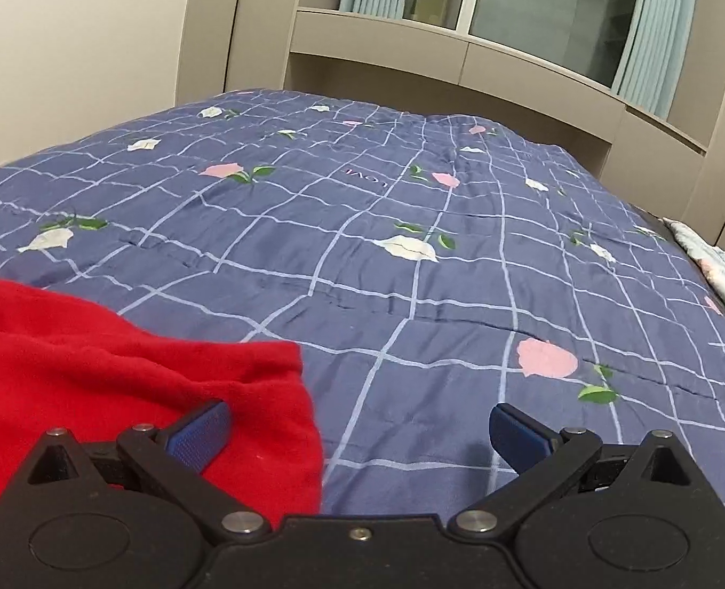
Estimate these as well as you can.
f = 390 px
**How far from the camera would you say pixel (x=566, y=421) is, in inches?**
6.5 in.

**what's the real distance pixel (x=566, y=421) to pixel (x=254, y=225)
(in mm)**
251 mm.

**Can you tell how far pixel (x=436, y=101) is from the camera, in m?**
1.499 m.

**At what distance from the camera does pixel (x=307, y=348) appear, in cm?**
20.0 cm.

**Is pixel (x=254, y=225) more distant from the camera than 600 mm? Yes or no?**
No.

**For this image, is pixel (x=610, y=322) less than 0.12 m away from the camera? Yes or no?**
No.

